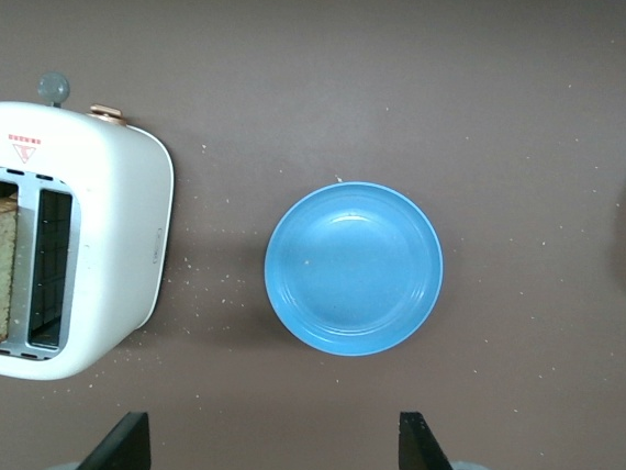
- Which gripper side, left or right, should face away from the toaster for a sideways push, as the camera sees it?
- right
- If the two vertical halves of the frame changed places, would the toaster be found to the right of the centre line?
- yes
